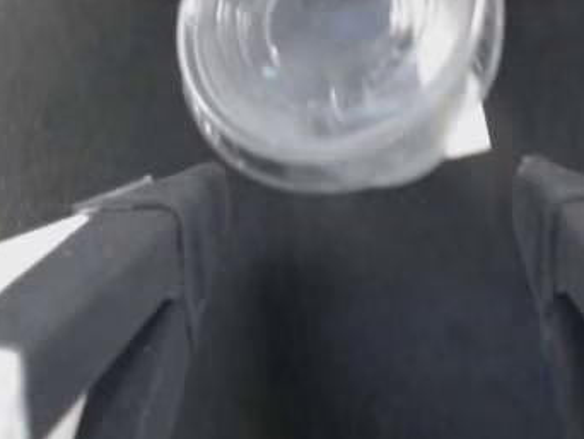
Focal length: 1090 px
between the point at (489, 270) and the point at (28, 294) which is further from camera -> point at (489, 270)
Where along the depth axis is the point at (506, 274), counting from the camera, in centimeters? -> 16.5
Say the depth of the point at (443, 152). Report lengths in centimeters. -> 17.3
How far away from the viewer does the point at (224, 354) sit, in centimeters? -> 17.4
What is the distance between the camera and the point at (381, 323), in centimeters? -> 16.8
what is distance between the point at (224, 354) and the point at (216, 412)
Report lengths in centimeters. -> 0.9
